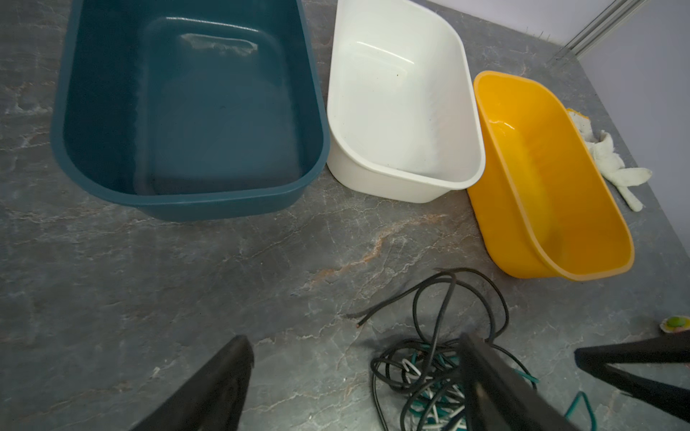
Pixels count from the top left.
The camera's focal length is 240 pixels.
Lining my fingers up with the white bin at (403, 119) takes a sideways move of 3.0 inches to the right.
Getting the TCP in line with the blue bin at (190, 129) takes 5.7 inches to the left and 2.0 inches up.
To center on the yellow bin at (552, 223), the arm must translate right.
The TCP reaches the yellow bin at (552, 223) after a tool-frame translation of 11.2 inches to the right, 3.0 inches down and 9.0 inches forward.
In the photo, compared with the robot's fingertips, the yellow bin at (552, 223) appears higher.
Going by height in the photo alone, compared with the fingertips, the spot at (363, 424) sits lower.
